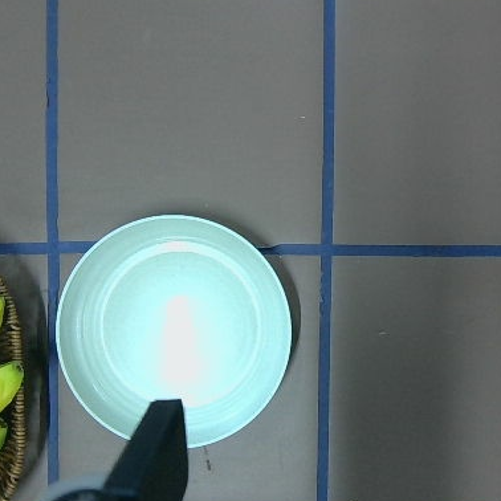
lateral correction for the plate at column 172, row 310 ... Left.
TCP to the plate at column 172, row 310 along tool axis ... 14.3 inches.
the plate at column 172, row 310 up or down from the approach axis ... Down.
